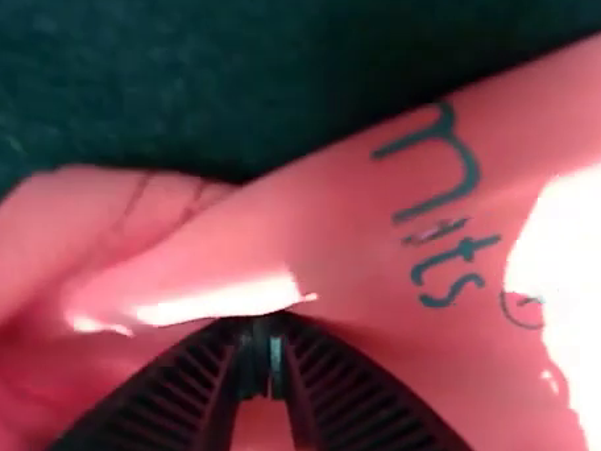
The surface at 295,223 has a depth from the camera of 0.115 m.
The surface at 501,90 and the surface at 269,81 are 0.043 m apart.
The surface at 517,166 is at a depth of 0.110 m.
